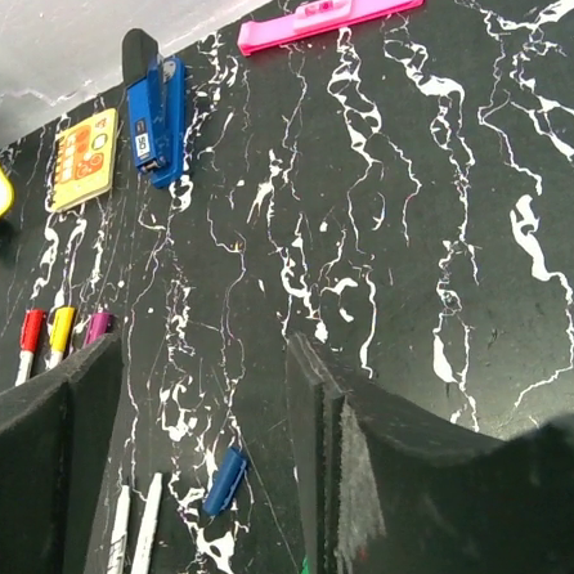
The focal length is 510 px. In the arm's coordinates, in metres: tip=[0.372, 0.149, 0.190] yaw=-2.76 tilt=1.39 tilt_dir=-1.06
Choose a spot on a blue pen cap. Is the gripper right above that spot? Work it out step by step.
Blue pen cap: at (232, 471)
Spot straight below the gripper: (388, 433)
Error right in the image ≈ -0.097 m
Error up in the image ≈ -0.014 m
Image right, in the arm's axes = (cos(yaw), sin(yaw)) = (cos(-2.76), sin(-2.76)) = (-0.928, -0.372)
Image up, in the arm's axes = (-sin(yaw), cos(yaw)) = (0.372, -0.928)
Move = error right * image right + error up * image up = -0.097 * (-0.928, -0.372) + (-0.014) * (0.372, -0.928) = (0.085, 0.049) m
Target = tip + move = (0.372, 0.149) + (0.085, 0.049) = (0.457, 0.198) m
Length of the move = sqrt(0.085^2 + 0.049^2) = 0.098 m
Lined up (within 0.02 m)? 0.098 >= 0.02, so no
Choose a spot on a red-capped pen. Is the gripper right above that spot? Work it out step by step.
Red-capped pen: at (28, 340)
Spot straight below the gripper: (388, 433)
Error right in the image ≈ -0.314 m
Error up in the image ≈ 0.115 m
Image right, in the arm's axes = (cos(yaw), sin(yaw)) = (cos(-2.76), sin(-2.76)) = (-0.928, -0.372)
Image up, in the arm's axes = (-sin(yaw), cos(yaw)) = (0.372, -0.928)
Move = error right * image right + error up * image up = -0.314 * (-0.928, -0.372) + 0.115 * (0.372, -0.928) = (0.334, 0.010) m
Target = tip + move = (0.372, 0.149) + (0.334, 0.010) = (0.706, 0.159) m
Length of the move = sqrt(0.334^2 + 0.010^2) = 0.334 m
Lined up (within 0.02 m)? 0.334 >= 0.02, so no
